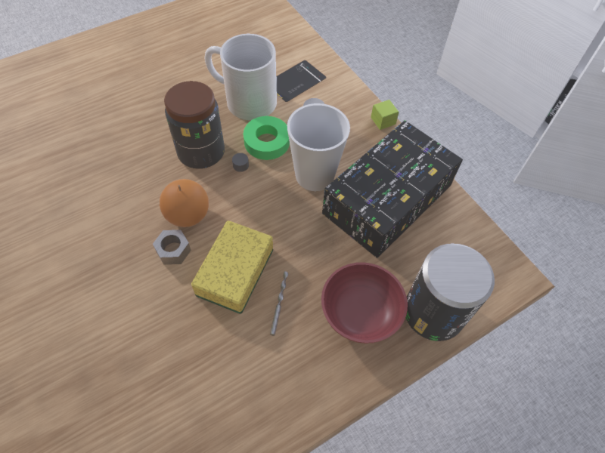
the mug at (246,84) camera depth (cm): 71.5
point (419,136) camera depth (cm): 68.8
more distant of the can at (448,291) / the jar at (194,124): jar
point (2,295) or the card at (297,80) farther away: card at (297,80)
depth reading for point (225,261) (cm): 61.4
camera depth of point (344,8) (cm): 210.8
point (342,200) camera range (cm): 63.2
